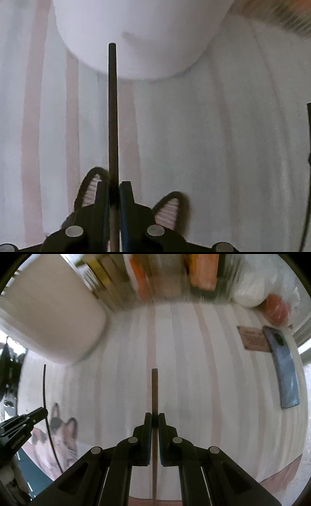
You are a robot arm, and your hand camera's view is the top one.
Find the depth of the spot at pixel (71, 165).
The camera is 15.5 centimetres from the spot at pixel (71, 165).

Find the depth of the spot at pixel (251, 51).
The camera is 23.2 centimetres from the spot at pixel (251, 51).

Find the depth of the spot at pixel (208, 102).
The camera is 19.8 centimetres from the spot at pixel (208, 102).

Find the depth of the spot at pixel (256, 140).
The camera is 20.5 centimetres from the spot at pixel (256, 140).

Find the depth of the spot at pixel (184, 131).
The camera is 18.5 centimetres from the spot at pixel (184, 131).

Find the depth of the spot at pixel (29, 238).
The camera is 13.2 centimetres from the spot at pixel (29, 238).

